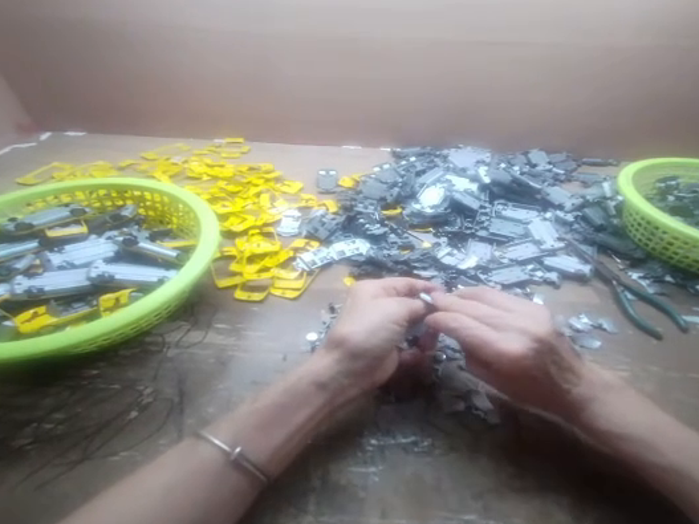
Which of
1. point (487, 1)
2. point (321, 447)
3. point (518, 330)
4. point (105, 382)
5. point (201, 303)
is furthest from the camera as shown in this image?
point (487, 1)

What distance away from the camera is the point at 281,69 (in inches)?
22.68

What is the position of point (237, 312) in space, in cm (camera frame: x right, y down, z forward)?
(-9.6, 5.7, 37.6)

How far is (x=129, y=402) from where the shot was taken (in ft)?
1.030

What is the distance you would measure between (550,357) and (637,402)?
67mm

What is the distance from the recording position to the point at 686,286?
0.402m

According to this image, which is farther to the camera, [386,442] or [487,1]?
[487,1]

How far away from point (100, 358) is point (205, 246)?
0.138m

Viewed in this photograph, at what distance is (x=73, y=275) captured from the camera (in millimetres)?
322

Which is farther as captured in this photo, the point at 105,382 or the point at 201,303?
the point at 201,303

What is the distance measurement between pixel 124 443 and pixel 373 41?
2.118 ft

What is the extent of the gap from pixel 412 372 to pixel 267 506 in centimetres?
13.6

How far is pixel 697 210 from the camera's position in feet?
1.485

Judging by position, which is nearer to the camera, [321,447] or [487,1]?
[321,447]

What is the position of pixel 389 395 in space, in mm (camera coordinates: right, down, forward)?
(29, 126, 313)

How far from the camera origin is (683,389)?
0.319 m

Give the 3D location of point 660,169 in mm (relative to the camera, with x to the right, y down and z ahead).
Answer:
(372, -145, 467)

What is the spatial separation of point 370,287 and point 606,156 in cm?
57.0

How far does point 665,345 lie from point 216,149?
61.5 cm

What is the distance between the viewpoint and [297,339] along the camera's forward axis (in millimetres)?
355

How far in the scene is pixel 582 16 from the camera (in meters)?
0.511

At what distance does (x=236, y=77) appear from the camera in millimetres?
590

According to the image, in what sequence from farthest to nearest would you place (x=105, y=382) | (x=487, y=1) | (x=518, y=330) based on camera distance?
1. (x=487, y=1)
2. (x=105, y=382)
3. (x=518, y=330)
